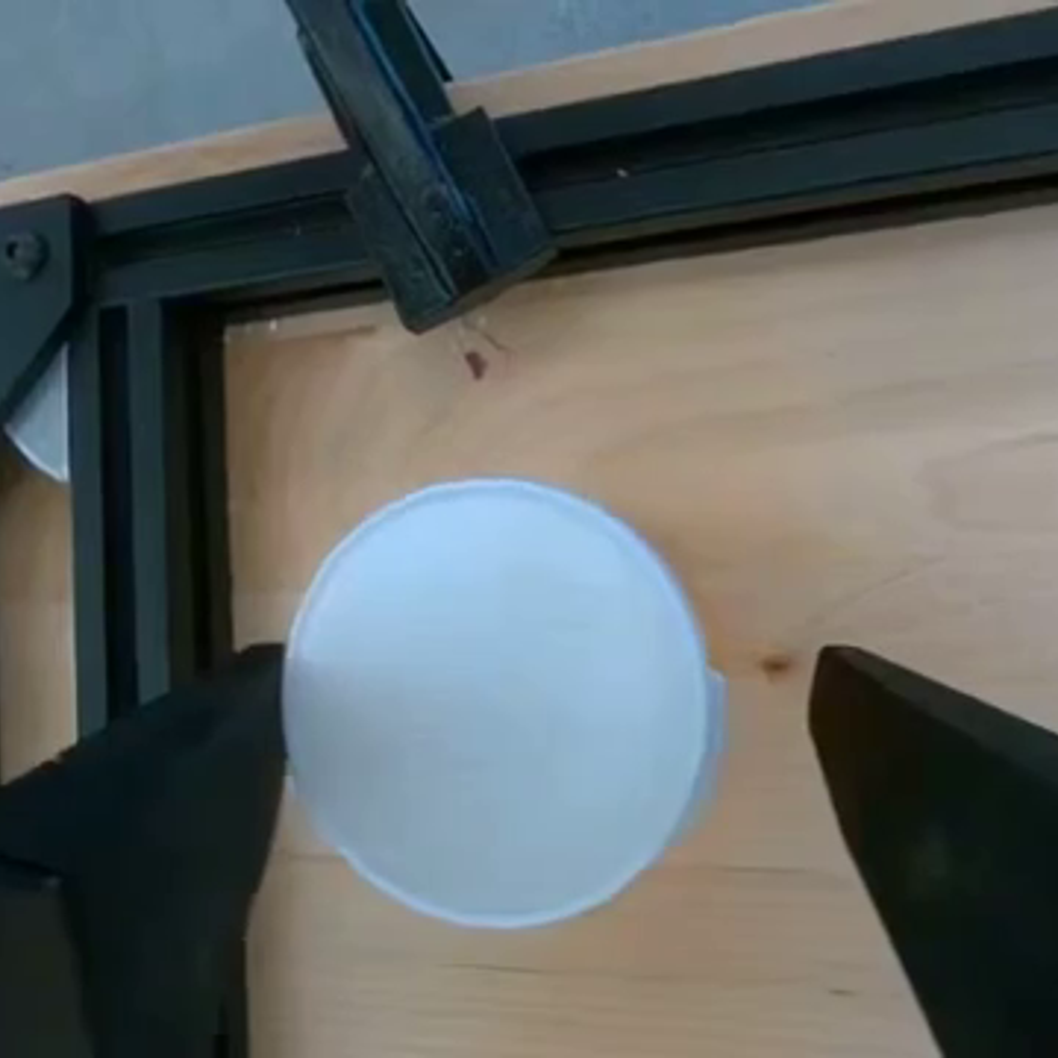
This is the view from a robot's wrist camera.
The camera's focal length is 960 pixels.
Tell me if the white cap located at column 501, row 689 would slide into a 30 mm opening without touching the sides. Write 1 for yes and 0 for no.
0
